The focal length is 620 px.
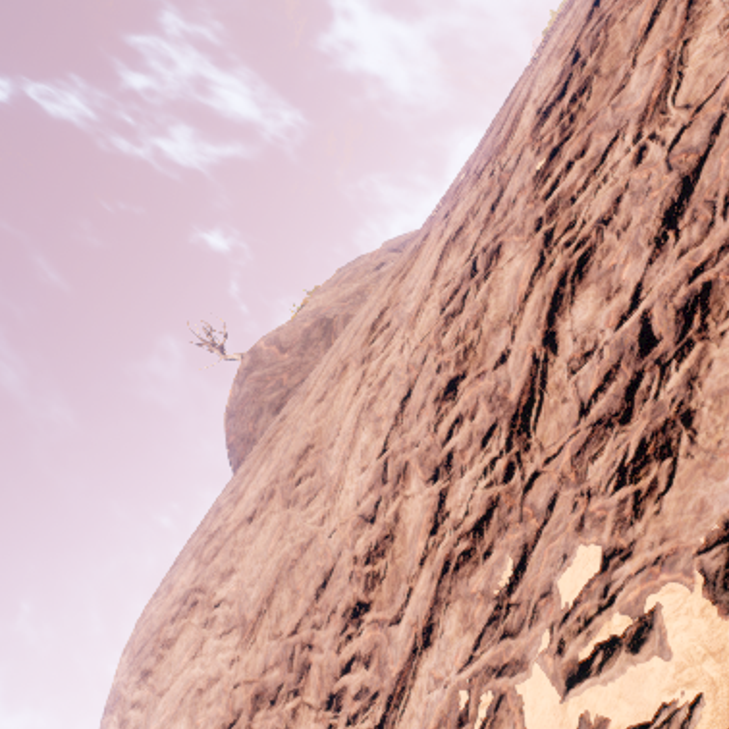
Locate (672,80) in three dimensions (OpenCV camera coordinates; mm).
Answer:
(2740, -2517, 5237)

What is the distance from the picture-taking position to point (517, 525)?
16.3ft

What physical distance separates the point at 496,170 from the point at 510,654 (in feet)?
22.8

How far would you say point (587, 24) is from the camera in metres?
7.97

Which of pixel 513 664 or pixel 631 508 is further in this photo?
pixel 513 664

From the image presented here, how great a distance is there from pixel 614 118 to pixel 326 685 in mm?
7234

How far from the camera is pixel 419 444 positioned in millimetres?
7768

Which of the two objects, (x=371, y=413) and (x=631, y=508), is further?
(x=371, y=413)

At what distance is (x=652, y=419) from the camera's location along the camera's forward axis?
147 inches

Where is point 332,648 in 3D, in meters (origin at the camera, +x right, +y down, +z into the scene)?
(-0.36, 3.63, 7.92)

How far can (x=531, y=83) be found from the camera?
9417 millimetres

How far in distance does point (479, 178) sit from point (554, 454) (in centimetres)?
622

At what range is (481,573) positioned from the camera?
5.29 metres

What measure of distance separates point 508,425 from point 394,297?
5861 millimetres

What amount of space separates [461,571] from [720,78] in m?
4.68

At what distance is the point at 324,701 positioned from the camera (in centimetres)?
751

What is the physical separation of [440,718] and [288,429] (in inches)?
381

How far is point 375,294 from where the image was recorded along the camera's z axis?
13.5m

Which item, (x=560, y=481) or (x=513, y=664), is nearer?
(x=513, y=664)

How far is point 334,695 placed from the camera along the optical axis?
733cm

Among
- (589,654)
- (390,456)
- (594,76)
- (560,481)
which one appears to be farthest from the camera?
(390,456)

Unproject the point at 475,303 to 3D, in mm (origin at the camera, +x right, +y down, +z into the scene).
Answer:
(1430, -761, 7667)

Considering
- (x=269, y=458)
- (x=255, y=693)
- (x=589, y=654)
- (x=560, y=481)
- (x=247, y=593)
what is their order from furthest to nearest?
1. (x=269, y=458)
2. (x=247, y=593)
3. (x=255, y=693)
4. (x=560, y=481)
5. (x=589, y=654)
